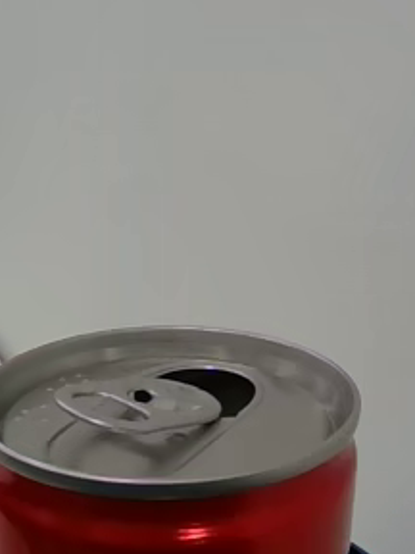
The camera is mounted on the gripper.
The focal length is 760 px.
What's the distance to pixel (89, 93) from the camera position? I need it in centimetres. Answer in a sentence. From the lens, pixel (89, 93) is about 42 centimetres away.
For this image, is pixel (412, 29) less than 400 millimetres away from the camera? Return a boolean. true
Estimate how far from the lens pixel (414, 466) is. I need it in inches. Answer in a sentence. Pixel (414, 466) lies at roughly 12 inches from the camera.
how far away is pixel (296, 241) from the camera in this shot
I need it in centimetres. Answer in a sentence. Along the camera's viewing axis, pixel (296, 241) is 32 centimetres out.
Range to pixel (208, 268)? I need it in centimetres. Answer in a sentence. The depth of pixel (208, 268) is 38 centimetres.
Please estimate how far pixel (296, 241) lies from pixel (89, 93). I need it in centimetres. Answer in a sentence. distance from pixel (296, 241) to pixel (89, 93) is roughly 17 centimetres
